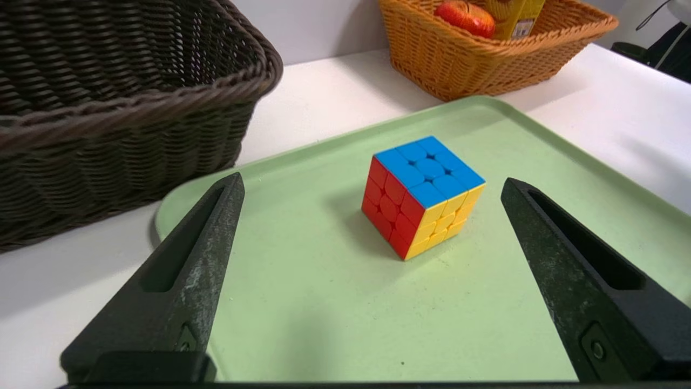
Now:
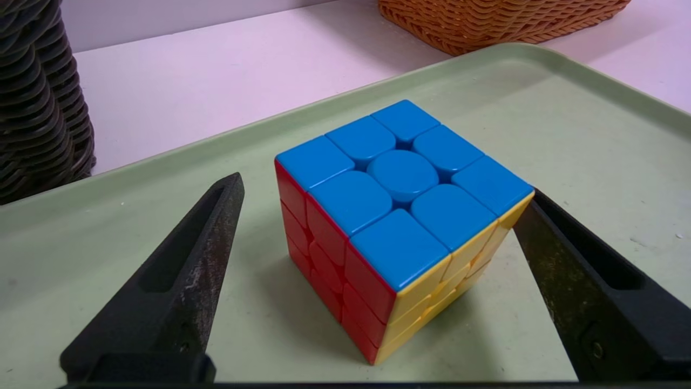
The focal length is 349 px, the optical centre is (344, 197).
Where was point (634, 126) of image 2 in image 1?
[550, 154]
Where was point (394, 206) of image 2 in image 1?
[425, 180]
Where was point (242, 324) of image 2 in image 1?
[341, 240]
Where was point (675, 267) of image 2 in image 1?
hidden
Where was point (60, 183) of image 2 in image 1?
[227, 166]
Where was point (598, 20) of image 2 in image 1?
[539, 81]
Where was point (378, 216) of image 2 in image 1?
[420, 183]
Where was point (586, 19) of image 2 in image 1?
[531, 80]
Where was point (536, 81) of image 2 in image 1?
[495, 122]
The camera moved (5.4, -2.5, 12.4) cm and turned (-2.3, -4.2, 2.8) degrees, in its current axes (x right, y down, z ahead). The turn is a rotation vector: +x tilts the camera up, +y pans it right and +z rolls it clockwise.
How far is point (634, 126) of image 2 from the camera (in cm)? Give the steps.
Same point in image 1: (550, 154)
Lens distortion: small
Without the rotation = (550, 154) rotated by (2.3, 4.2, -2.8) degrees = (585, 126)
Parallax in x = 585 - 634 = -49 px
Pixels from centre = 585 - 344 = 241 px
Depth = (focal length · move right - pixels from centre · move ahead) / parallax = (349 · 5.4 - 241 · 12.4) / (-49) = (1884.6 - 2988.4) / (-49) = -1103.8 / (-49) = 22.5 cm
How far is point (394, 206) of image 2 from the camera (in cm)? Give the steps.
Same point in image 1: (425, 180)
Lens distortion: small
Without the rotation = (425, 180) rotated by (2.3, 4.2, -2.8) degrees = (451, 161)
Parallax in x = 451 - 394 = 57 px
Pixels from centre = 451 - 344 = 107 px
Depth = (focal length · move right - pixels from centre · move ahead) / parallax = (349 · 5.4 - 107 · 12.4) / 57 = (1884.6 - 1326.8) / 57 = 557.8 / 57 = 9.8 cm
